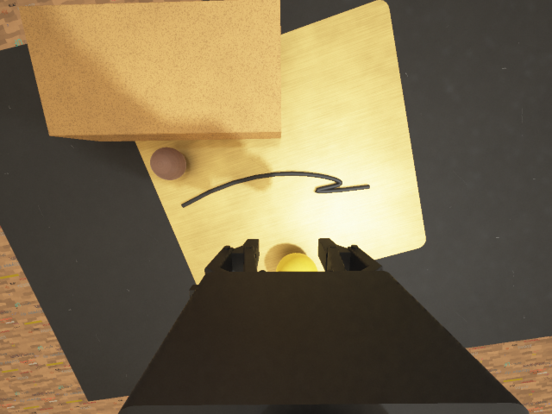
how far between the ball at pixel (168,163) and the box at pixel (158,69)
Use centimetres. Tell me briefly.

Just about 9.1 centimeters.

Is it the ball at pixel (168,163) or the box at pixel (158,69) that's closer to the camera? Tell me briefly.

Going with the box.

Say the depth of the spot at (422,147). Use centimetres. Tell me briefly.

Approximately 26.7 centimeters.

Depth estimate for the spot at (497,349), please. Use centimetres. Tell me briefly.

The camera is 122.6 centimeters from the spot at (497,349).

